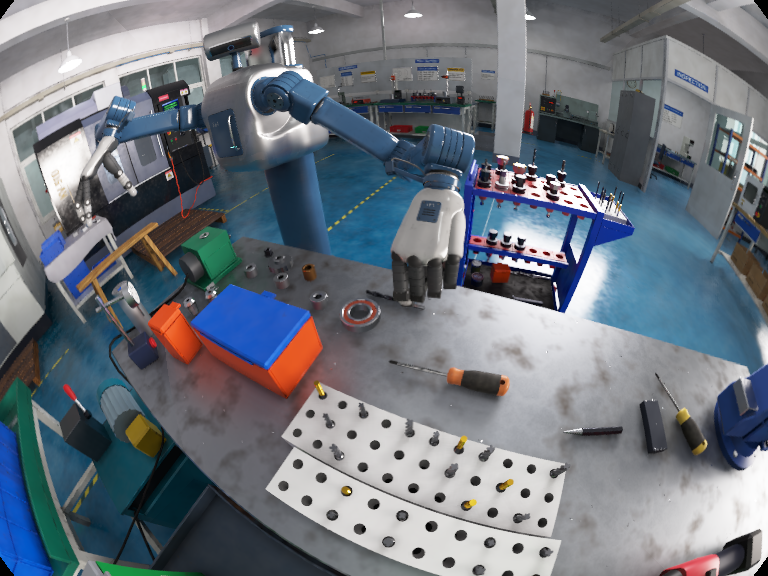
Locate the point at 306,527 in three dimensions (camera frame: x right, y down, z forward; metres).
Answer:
(-0.102, 0.315, 0.268)

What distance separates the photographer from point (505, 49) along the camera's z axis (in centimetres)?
273.5

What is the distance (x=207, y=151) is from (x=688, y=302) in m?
8.53

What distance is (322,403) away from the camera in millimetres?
373

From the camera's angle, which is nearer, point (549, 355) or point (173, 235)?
point (549, 355)

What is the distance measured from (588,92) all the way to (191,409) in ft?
30.45

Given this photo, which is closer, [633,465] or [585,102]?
[633,465]

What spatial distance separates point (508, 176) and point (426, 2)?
28.169ft

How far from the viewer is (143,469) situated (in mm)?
526

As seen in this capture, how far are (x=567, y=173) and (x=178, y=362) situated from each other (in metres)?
5.19

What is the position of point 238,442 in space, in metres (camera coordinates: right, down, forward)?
(-0.231, 0.246, 0.361)

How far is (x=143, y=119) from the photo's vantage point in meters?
0.69

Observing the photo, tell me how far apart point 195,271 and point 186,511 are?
937 millimetres

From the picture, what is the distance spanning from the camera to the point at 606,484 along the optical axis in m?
0.25

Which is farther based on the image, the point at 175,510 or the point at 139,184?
the point at 139,184

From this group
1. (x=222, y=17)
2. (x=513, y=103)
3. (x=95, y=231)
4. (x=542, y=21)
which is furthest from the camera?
(x=542, y=21)

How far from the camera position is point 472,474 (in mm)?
281

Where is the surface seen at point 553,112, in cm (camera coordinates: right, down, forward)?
(437.4, -452.9, 537.9)

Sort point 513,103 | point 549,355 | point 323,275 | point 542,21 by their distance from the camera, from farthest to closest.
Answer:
point 542,21
point 513,103
point 323,275
point 549,355

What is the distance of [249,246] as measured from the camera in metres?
0.82

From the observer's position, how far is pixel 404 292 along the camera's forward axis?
445mm

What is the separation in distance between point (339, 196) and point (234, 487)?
10.048 ft

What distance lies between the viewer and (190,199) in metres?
3.28
